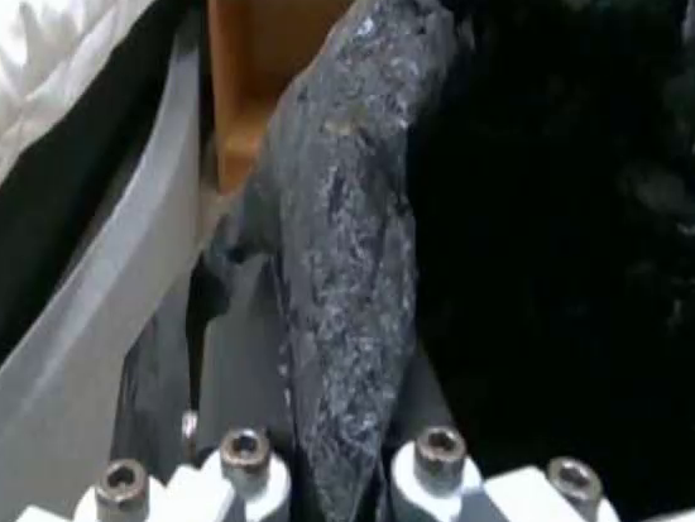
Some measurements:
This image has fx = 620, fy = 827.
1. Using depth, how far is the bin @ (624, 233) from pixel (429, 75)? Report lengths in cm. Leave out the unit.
10
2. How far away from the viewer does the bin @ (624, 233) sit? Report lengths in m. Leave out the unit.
0.20
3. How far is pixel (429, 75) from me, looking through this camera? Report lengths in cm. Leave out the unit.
13
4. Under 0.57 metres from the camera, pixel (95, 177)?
Nope
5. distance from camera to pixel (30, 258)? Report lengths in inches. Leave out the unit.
23
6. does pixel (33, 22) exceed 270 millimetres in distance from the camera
Yep
